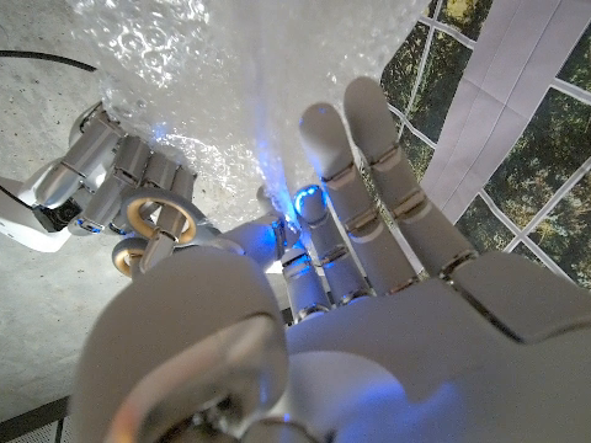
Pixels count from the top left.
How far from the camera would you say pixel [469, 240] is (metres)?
0.539 metres
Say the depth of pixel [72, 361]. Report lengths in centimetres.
109.2 centimetres
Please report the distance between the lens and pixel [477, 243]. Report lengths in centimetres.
52.3 centimetres
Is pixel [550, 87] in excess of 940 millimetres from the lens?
no
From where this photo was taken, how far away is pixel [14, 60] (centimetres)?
58.2 centimetres
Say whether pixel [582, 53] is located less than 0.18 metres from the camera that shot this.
no
